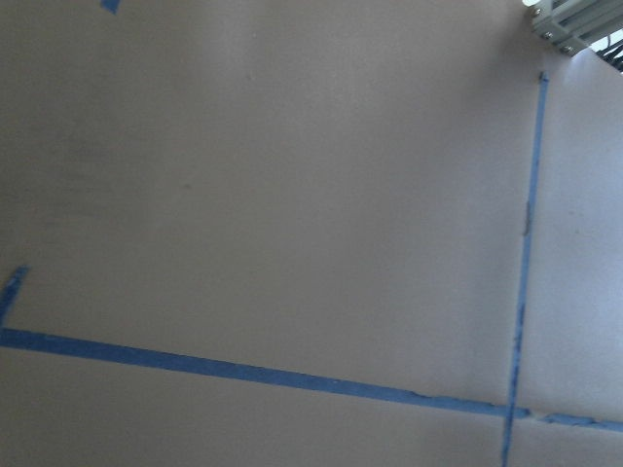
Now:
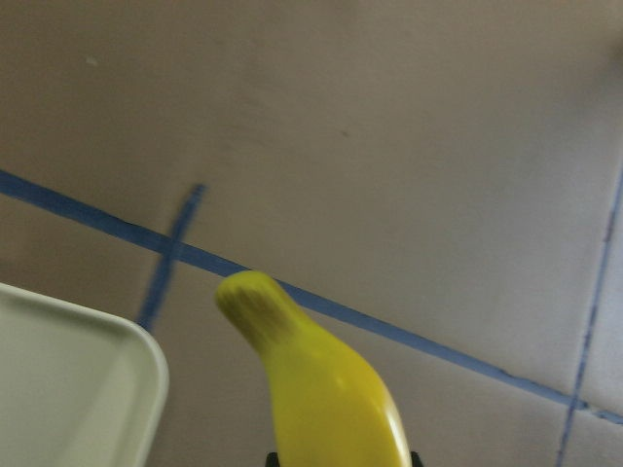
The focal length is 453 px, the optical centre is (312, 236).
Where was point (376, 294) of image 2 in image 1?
[243, 339]
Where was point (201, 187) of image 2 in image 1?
[24, 269]
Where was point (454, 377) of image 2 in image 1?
[353, 409]
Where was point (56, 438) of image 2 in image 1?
out of view
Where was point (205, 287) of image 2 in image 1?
[38, 365]
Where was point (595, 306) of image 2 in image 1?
[521, 307]
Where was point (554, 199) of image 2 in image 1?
[449, 207]
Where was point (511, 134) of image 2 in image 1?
[383, 151]
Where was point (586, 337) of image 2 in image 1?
[517, 339]
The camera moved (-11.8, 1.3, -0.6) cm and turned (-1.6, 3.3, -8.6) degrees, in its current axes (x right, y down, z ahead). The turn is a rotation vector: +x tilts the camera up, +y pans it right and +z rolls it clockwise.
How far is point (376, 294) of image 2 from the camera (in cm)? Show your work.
Same point in image 1: (243, 339)
Lens distortion: small
Without the rotation = (243, 339) rotated by (1.6, -3.3, 8.6) degrees = (203, 313)
Shift in x = 203 - 376 = -173 px
Pixels from centre = 203 - 312 = -109 px
Depth = (focal length * move right - pixels from centre * move ahead) / shift = (453 * (-11.8) - (-109) * (-0.6)) / (-173) = (-5345.4 - 65.4) / (-173) = -5410.8 / (-173) = 31.3 cm
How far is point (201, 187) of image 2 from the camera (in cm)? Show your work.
Same point in image 1: (24, 269)
Lens distortion: small
Without the rotation = (24, 269) rotated by (1.6, -3.3, 8.6) degrees = (-15, 210)
Shift in x = -15 - 201 = -216 px
Pixels from centre = -15 - 312 = -327 px
Depth = (focal length * move right - pixels from centre * move ahead) / shift = (453 * (-11.8) - (-327) * (-0.6)) / (-216) = (-5345.4 - 196.2) / (-216) = -5541.6 / (-216) = 25.7 cm
